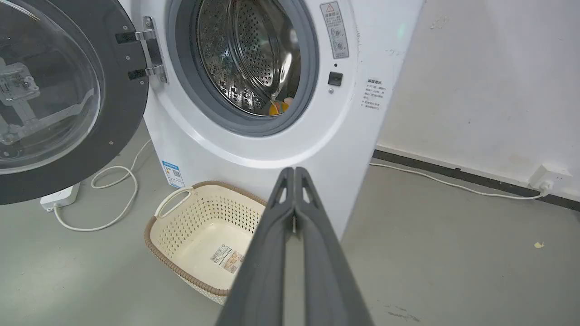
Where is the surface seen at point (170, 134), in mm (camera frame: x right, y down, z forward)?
(-329, -76, 618)

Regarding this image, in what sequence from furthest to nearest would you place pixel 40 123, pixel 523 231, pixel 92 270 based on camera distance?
pixel 523 231, pixel 92 270, pixel 40 123

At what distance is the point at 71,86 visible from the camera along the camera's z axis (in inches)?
13.72

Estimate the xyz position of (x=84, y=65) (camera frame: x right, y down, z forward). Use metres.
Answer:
(-0.332, -0.156, 0.346)

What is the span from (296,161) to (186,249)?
411mm

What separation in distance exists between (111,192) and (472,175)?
54.96 inches

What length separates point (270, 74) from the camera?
32.80 inches

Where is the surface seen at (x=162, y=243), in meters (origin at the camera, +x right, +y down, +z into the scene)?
(-0.315, 0.206, 0.549)

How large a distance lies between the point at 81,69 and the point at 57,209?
656 mm

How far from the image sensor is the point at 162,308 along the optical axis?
51.0 cm

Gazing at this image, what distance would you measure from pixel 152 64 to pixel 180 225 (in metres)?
0.410

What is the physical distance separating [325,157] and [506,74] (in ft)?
2.337

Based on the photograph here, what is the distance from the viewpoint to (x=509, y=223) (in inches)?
29.43

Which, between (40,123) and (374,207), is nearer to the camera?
(40,123)

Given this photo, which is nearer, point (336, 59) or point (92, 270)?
point (336, 59)

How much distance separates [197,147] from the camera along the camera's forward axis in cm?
60.3

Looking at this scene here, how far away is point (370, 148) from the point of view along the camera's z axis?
0.409 meters

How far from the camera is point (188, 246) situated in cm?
62.9

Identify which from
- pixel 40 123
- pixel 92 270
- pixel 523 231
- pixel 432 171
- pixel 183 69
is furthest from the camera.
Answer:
pixel 432 171

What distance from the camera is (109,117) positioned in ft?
1.527

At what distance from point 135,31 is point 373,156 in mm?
943

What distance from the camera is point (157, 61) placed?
1.637 ft

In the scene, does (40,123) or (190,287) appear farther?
(190,287)
